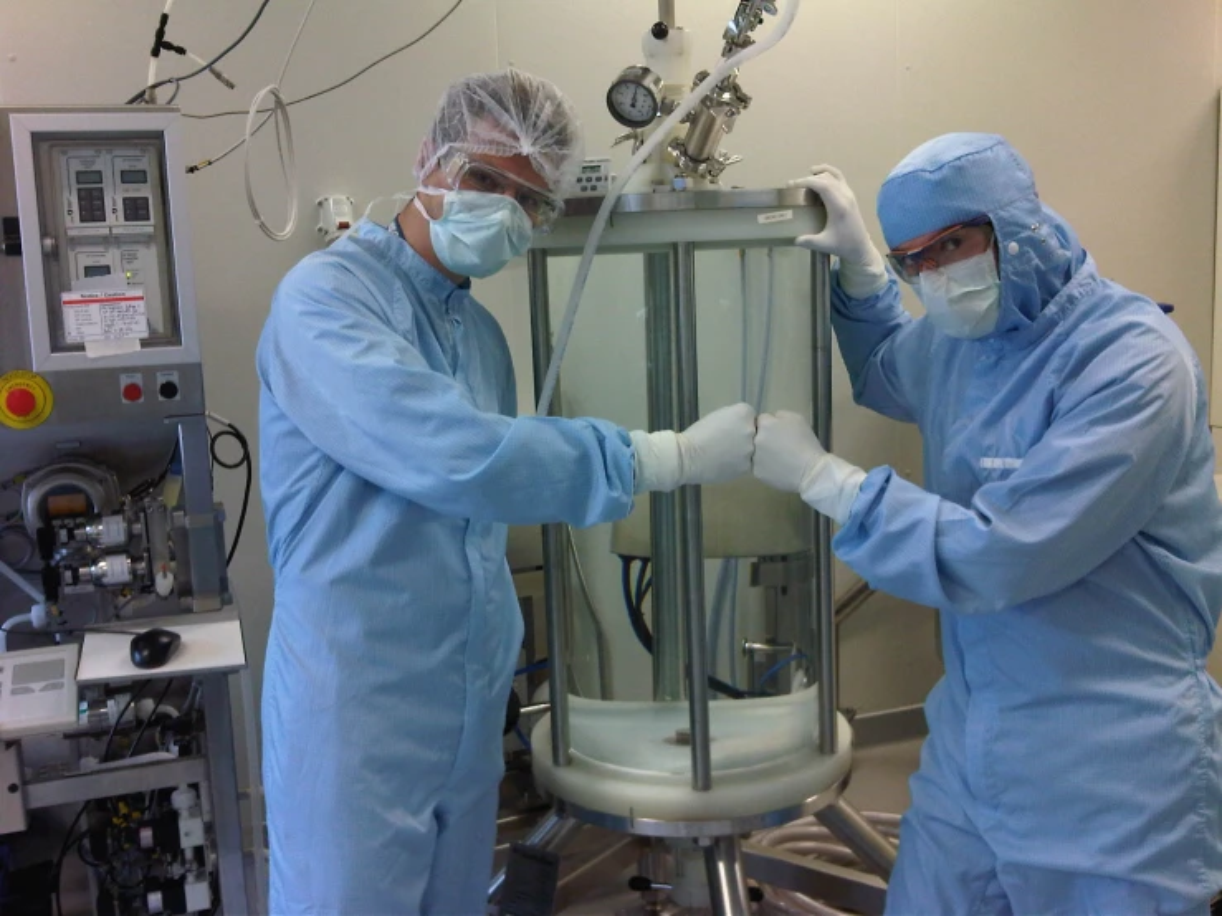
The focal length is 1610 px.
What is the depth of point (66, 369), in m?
2.925
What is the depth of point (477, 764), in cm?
259.9
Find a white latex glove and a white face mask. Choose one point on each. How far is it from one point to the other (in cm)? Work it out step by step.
White latex glove: at (844, 233), depth ≈ 269.7 cm
White face mask: at (963, 296), depth ≈ 246.7 cm
Offset in the image plane ≈ 19.6 cm
Depth offset = 269.7 − 246.7 = 23.0 cm
Straight-line distance = √(offset in the image plane² + depth offset²) = √(19.6² + 23.0²) = 30.2 cm
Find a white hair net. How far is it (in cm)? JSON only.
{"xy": [508, 126], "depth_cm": 254.8}
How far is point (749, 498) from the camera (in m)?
2.898
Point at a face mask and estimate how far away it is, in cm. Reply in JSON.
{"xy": [477, 232], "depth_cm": 252.9}
